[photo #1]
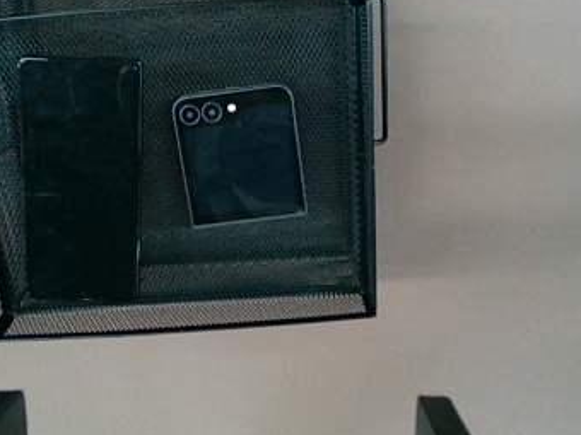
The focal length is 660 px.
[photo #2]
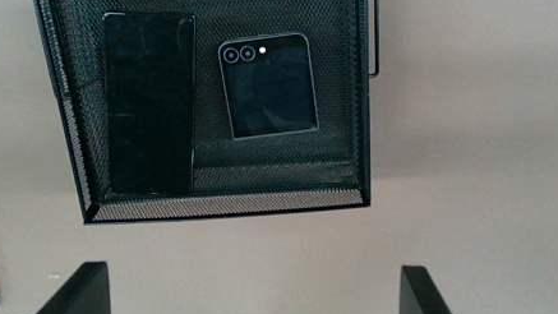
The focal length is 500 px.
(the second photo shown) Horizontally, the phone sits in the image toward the left.
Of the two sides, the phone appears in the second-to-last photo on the left.
